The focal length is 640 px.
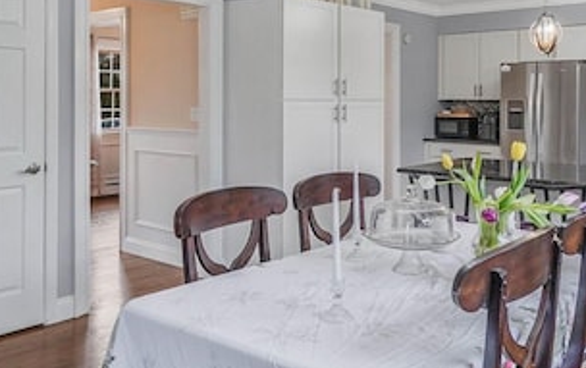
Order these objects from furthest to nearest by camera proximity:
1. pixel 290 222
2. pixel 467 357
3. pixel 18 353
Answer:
1. pixel 290 222
2. pixel 18 353
3. pixel 467 357

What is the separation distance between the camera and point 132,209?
18.3 ft

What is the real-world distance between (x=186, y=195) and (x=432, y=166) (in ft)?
6.57

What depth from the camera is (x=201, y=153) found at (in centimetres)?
470

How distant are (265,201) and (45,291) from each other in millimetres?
2102

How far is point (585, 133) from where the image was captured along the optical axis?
18.3 feet

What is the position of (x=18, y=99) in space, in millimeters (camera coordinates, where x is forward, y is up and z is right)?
(3629, 478, -1499)

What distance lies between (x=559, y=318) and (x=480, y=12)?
518cm

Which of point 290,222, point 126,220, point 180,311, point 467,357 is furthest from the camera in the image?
point 126,220

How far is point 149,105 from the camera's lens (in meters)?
5.36

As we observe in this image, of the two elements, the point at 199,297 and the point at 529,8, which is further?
the point at 529,8

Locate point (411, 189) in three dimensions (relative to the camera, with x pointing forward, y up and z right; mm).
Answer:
(2371, -18, 446)

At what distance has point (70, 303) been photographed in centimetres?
399

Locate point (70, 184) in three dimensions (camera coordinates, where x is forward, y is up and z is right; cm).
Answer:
(392, 1, -130)

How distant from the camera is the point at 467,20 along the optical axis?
644 centimetres

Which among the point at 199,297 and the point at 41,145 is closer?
the point at 199,297

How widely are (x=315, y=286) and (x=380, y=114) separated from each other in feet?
10.7

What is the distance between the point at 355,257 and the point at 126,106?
3.87m

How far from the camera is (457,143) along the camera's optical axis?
6.31 m

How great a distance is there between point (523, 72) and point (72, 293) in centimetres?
430

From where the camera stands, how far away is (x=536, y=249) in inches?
53.8

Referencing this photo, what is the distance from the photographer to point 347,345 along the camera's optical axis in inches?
55.9

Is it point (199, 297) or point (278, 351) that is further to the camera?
point (199, 297)
